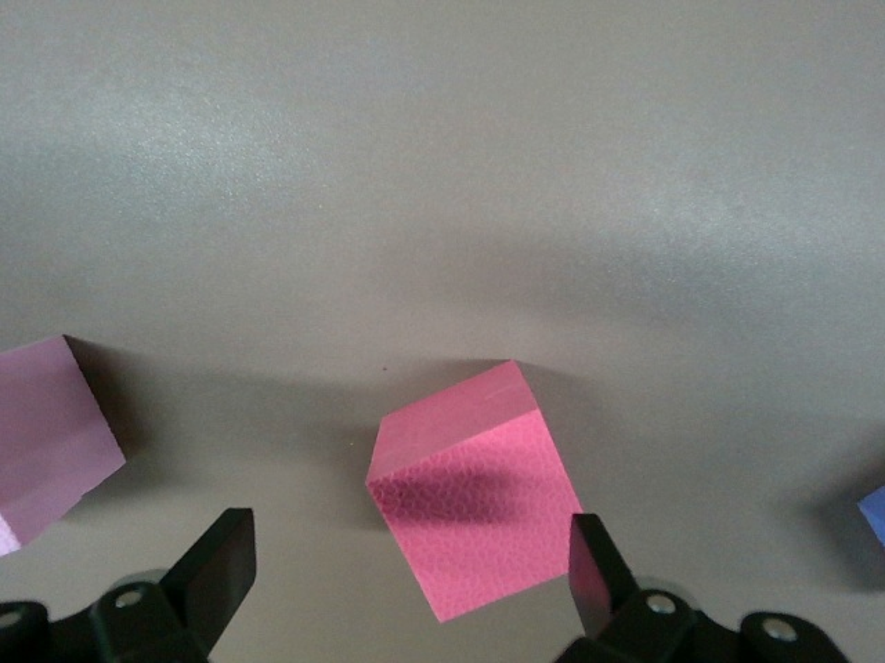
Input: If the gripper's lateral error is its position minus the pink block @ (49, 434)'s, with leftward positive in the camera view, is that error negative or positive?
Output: negative
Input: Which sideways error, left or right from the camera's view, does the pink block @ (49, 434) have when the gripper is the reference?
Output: left
